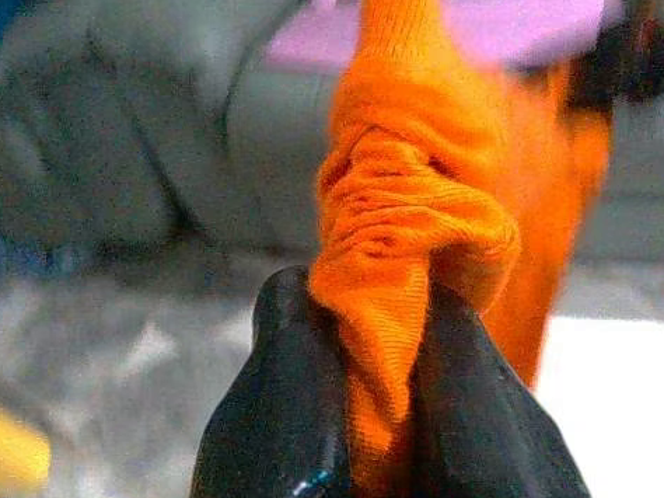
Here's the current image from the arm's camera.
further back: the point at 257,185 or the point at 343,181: The point at 257,185.
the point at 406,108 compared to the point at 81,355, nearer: The point at 406,108.
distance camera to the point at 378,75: 8.0 centimetres.
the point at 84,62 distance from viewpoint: 90.5 centimetres.
